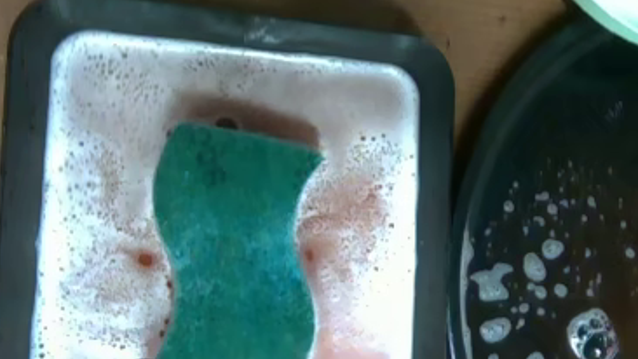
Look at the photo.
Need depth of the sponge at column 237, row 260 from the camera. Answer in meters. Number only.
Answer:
0.258
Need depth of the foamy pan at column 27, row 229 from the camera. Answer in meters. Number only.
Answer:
0.260
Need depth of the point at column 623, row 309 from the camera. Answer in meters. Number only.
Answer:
0.317
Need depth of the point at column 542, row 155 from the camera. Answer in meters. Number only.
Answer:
0.313
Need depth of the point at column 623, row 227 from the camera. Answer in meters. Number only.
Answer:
0.320
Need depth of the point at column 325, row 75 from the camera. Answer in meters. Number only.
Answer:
0.284
